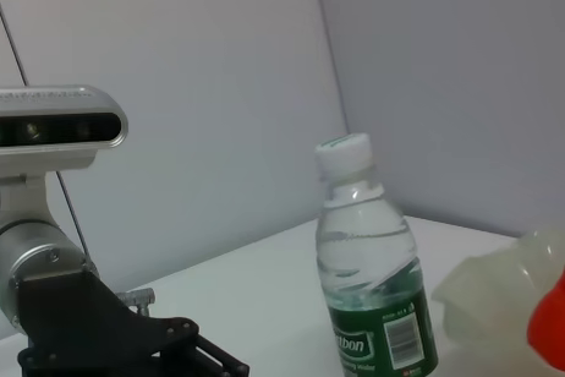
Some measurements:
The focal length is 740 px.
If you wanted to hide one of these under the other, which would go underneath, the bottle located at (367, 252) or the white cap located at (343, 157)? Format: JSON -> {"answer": "the white cap"}
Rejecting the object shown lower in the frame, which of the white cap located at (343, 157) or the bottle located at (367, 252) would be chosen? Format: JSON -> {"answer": "the white cap"}
